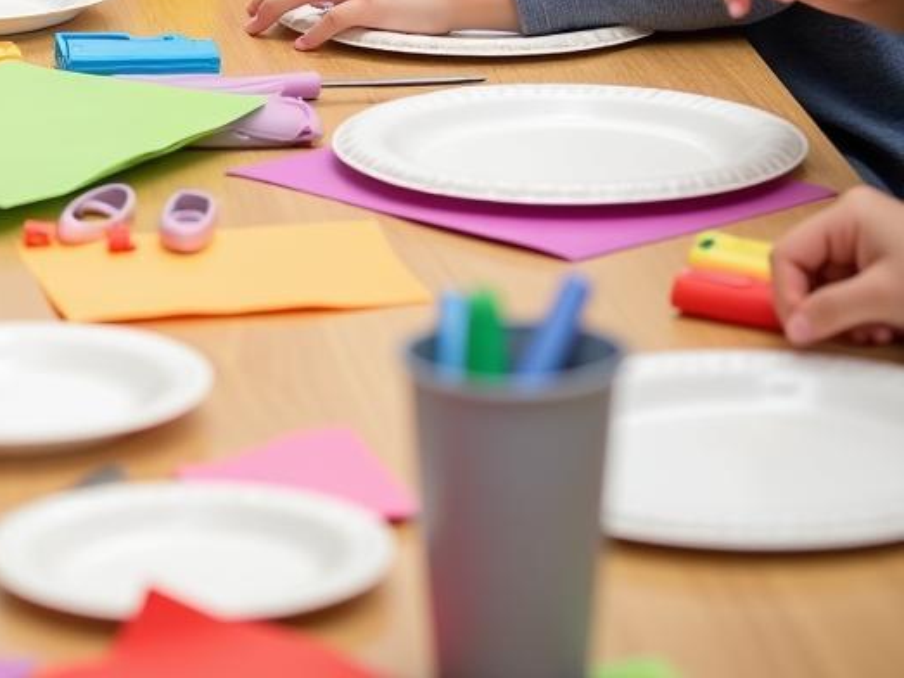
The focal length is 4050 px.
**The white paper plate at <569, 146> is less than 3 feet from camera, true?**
no

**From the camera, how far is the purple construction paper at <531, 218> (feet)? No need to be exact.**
6 feet

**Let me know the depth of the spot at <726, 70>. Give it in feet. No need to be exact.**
7 feet

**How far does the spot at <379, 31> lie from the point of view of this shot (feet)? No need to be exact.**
7 feet

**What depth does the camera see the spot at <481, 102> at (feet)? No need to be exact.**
6 feet

